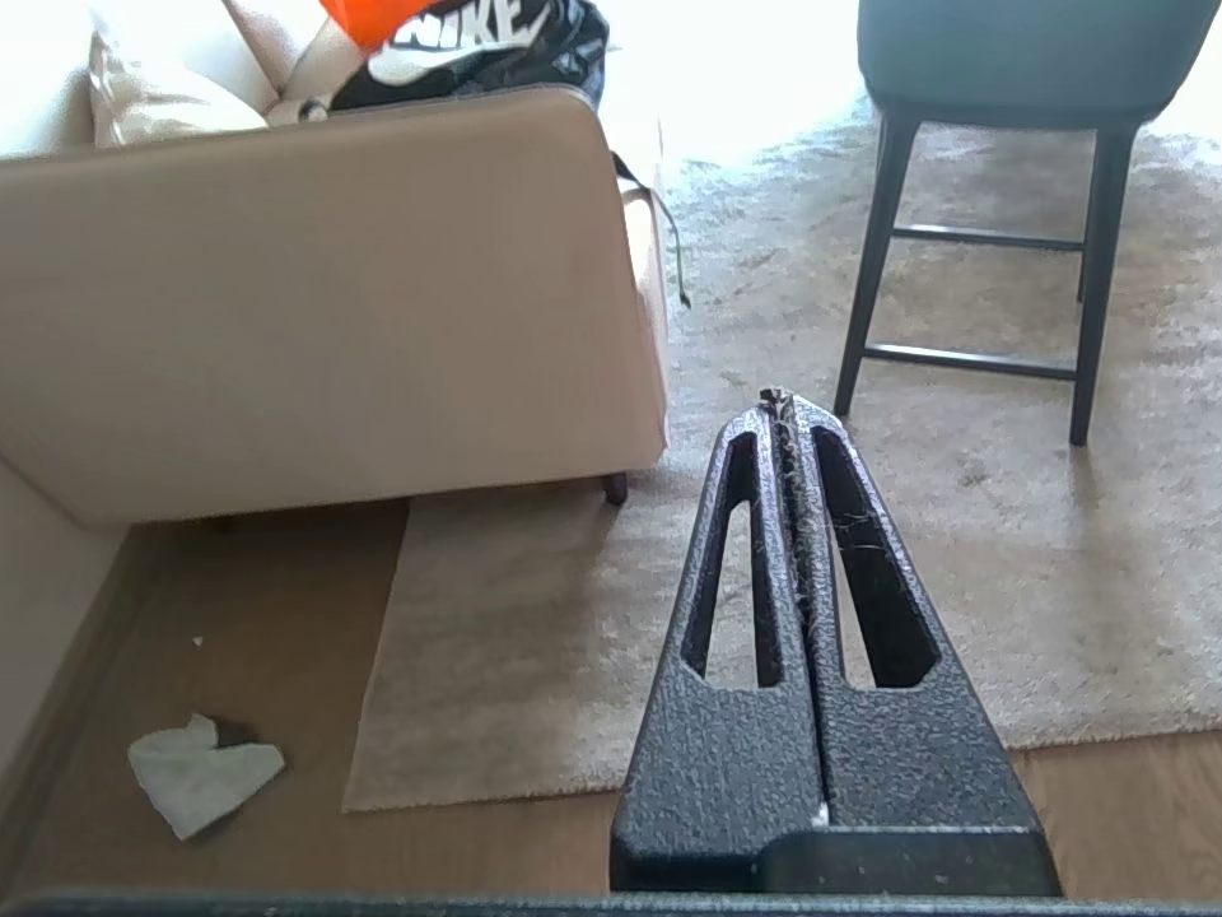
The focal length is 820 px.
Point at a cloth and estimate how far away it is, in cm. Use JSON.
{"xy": [204, 773], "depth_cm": 102.0}
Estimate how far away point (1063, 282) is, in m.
1.516
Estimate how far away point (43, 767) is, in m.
1.056
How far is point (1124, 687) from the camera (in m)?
1.009
